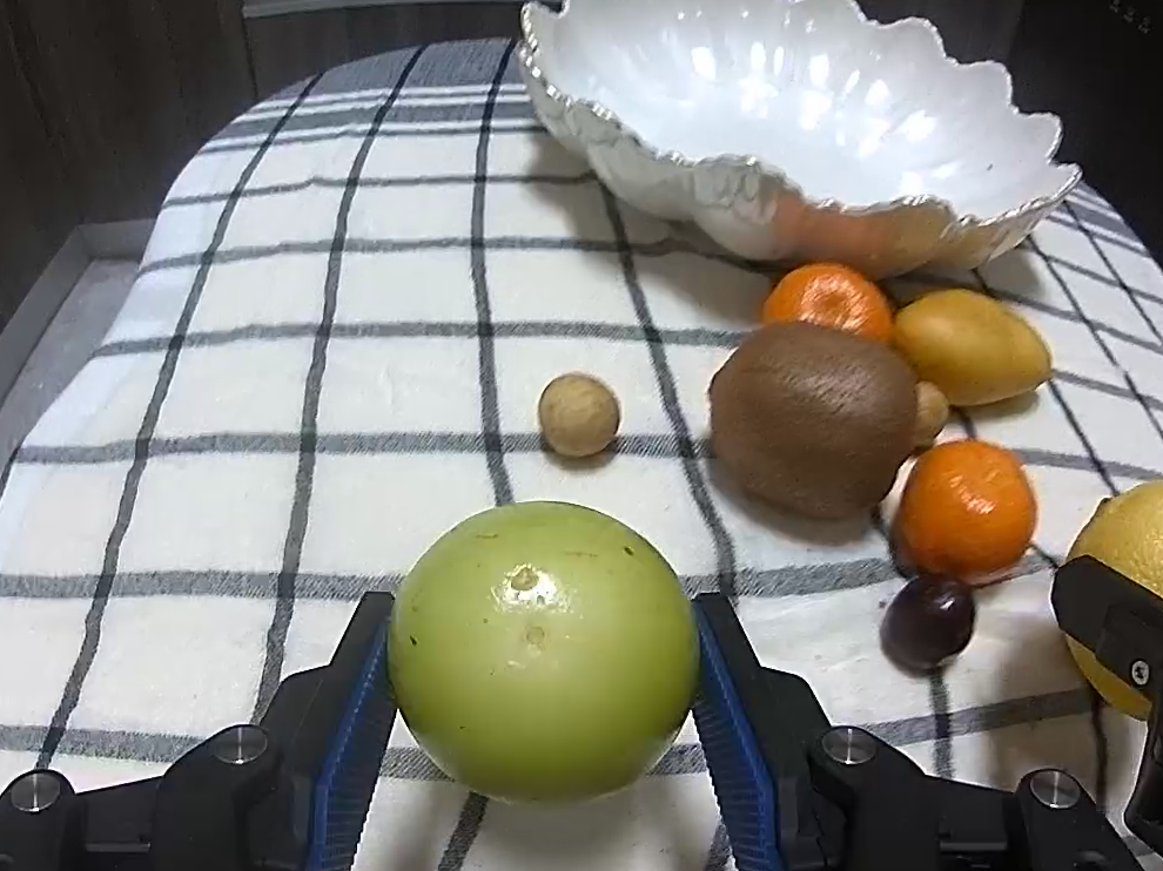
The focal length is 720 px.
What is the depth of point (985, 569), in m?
0.18
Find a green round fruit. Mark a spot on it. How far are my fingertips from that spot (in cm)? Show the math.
Where the fingertips would meet: at (541, 615), depth ≈ 13.1 cm
Green round fruit: at (540, 636), depth ≈ 8.8 cm
Ahead = object depth − fingertip depth = 8.8 − 13.1 = -4.3 cm
Right of the fingertips ≈ 0.0 cm
Down from the fingertips ≈ -0.9 cm
Total distance = √(ahead² + right² + down²) = √((-4.3)² + 0.0² + (-0.9)²) = 4.4 cm
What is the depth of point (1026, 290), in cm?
30.1
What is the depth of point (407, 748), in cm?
16.5
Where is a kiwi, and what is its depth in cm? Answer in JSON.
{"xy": [808, 409], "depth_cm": 18.9}
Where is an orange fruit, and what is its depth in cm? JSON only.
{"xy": [965, 515], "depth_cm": 18.1}
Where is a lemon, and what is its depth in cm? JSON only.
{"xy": [1161, 537], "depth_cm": 11.8}
